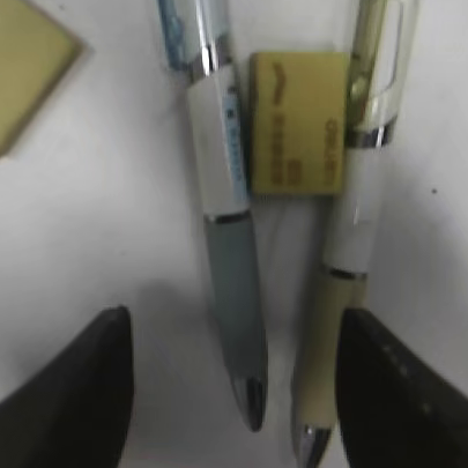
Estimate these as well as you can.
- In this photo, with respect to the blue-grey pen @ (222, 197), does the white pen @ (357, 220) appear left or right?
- Right.
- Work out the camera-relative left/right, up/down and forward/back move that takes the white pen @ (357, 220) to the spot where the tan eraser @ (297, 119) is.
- 1.6 centimeters to the left, 2.4 centimeters up and 0.8 centimeters back.
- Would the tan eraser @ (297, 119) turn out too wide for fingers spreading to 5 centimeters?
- No.
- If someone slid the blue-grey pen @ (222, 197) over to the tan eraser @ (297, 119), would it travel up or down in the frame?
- Up.
